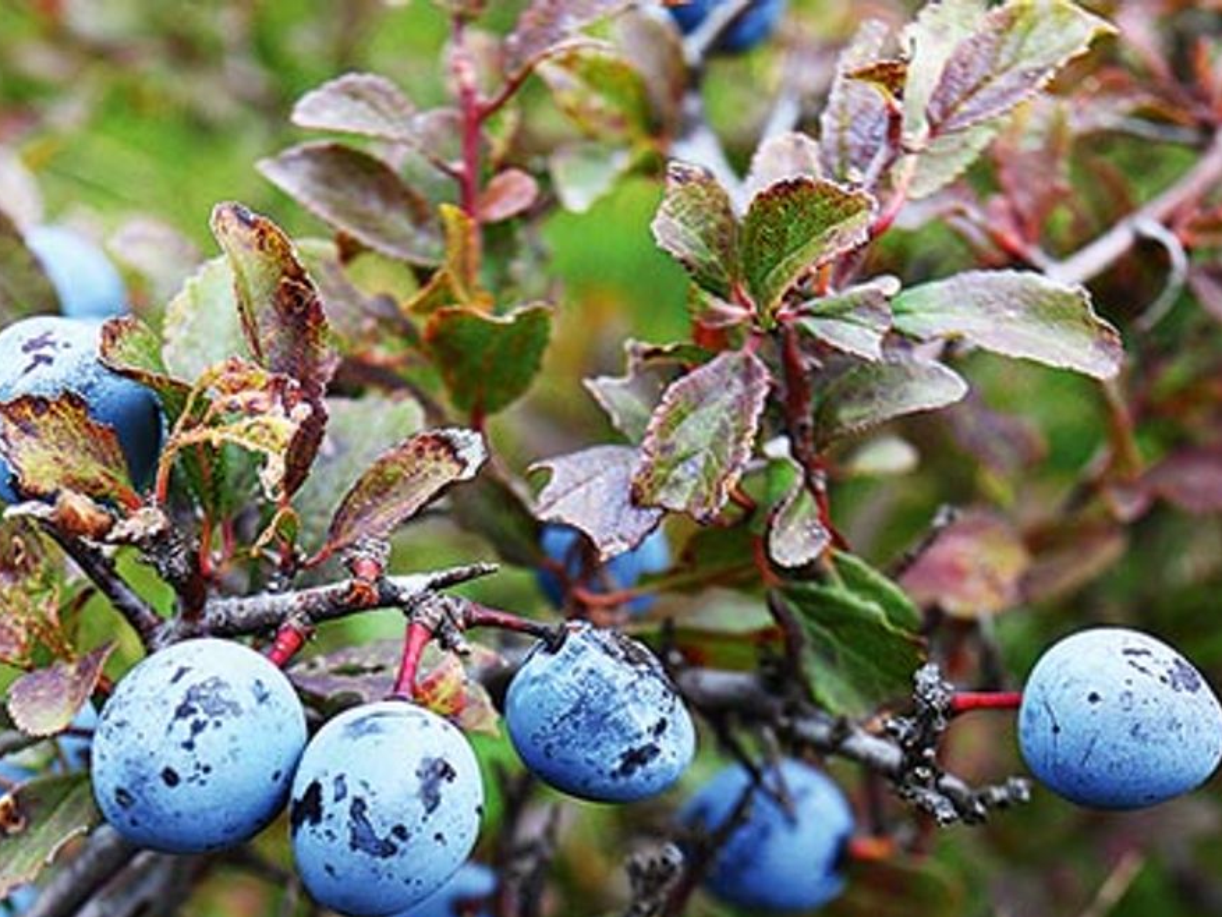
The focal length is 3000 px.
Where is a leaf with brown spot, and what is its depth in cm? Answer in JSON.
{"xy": [701, 436], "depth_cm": 20.2}
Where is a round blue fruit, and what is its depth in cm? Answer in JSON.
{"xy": [198, 747], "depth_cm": 18.0}
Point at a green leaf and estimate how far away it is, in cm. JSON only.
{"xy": [1015, 319], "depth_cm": 21.0}
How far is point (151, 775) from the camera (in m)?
0.181
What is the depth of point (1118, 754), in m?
0.193
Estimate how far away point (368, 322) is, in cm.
22.8
